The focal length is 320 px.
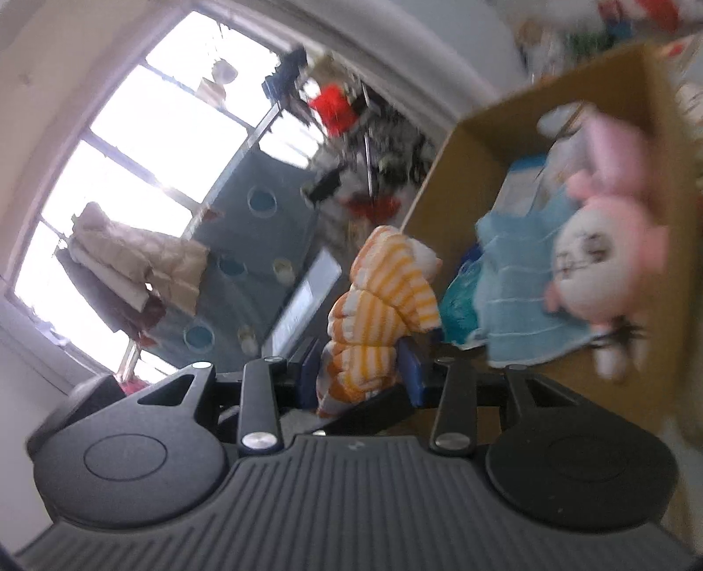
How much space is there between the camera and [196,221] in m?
2.24

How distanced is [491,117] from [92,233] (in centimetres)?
202.2

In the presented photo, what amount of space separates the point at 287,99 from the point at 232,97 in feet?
1.76

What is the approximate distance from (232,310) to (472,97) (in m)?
2.08

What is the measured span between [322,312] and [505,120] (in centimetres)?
91.4

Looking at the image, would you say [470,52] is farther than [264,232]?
No

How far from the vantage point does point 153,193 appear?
2200mm

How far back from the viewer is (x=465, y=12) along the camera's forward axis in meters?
1.22

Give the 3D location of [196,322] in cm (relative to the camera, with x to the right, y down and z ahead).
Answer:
(-116.5, 41.8, 217.6)

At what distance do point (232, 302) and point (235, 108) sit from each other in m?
1.56

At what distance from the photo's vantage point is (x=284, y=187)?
2406 mm

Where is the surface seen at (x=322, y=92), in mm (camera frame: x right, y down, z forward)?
(-225, -1146, 1971)

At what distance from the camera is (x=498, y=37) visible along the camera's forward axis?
4.271ft

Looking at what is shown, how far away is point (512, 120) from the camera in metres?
0.35

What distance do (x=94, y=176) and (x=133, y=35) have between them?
1.31 meters

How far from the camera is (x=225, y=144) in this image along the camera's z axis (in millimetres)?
2370

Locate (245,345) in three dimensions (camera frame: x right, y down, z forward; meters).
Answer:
(-0.831, 0.605, 2.325)

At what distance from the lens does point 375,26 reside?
1.24 meters

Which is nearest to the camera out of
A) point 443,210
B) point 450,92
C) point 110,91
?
point 443,210

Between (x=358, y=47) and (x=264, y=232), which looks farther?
(x=264, y=232)

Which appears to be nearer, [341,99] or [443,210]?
[443,210]

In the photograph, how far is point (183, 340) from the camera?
213.9 cm

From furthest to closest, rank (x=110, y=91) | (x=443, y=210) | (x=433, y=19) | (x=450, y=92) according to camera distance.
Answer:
1. (x=110, y=91)
2. (x=450, y=92)
3. (x=433, y=19)
4. (x=443, y=210)
